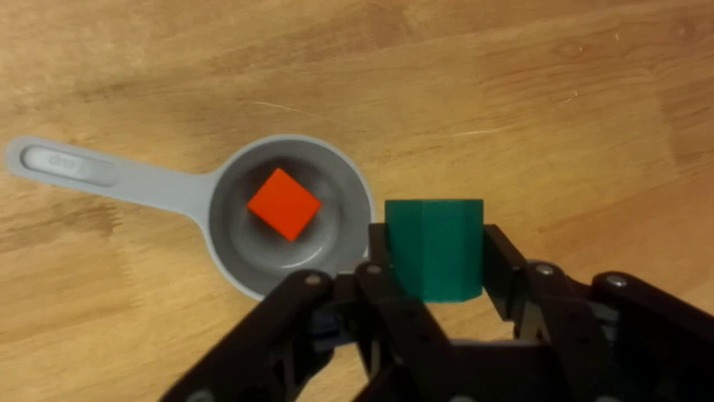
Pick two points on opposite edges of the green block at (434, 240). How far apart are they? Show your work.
Real size ≈ 3.9 cm
Opposite edges: (434, 200), (434, 302)
Apparent size = 302 - 200 = 102 px
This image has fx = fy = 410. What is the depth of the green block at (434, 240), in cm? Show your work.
Depth = focal length * real size / apparent size = 410 * 3.9 / 102 = 15.7 cm
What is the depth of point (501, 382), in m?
0.084
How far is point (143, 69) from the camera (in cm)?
24.4
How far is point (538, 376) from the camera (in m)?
0.086
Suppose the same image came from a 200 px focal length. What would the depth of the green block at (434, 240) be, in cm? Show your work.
Depth = focal length * real size / apparent size = 200 * 3.9 / 102 = 7.6 cm
